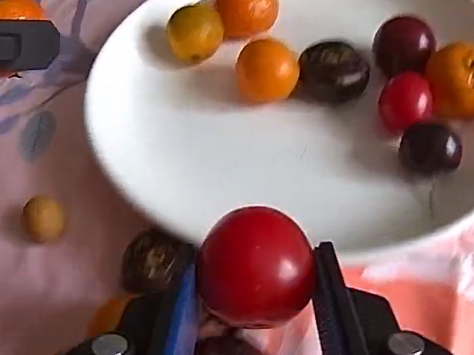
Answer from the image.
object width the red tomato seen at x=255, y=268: 3.0 cm.
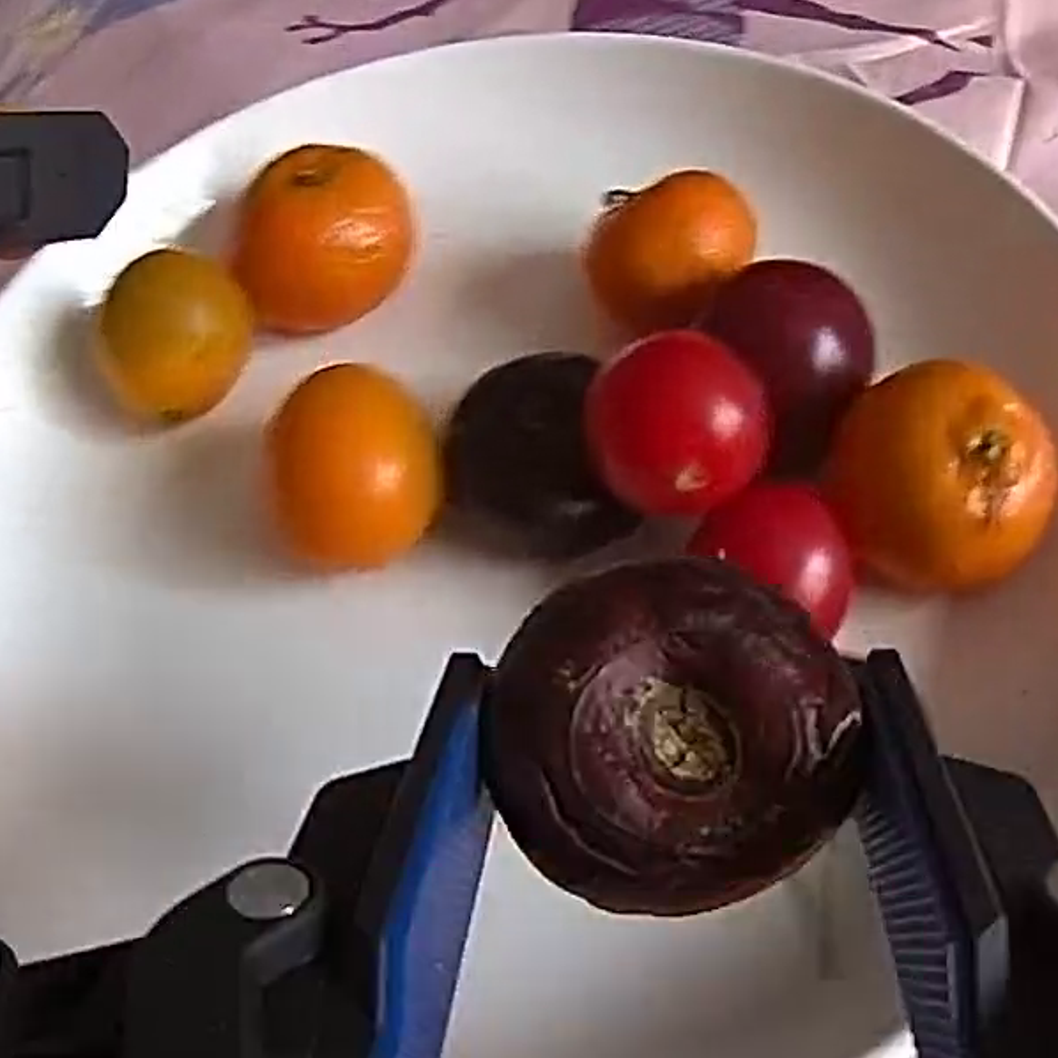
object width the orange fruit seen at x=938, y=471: 3.8 cm.
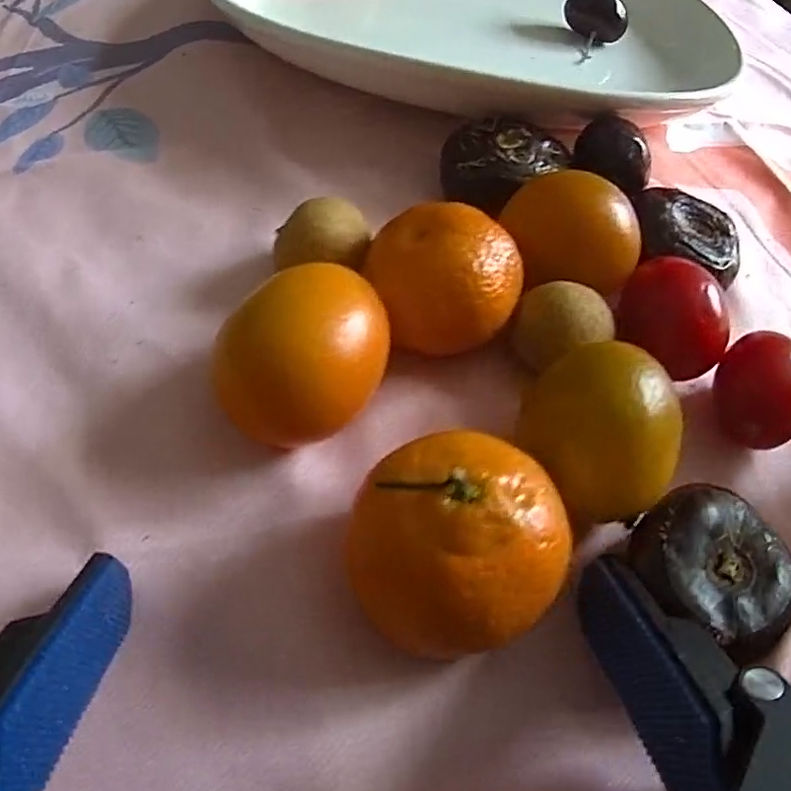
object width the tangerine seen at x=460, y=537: 3.7 cm.
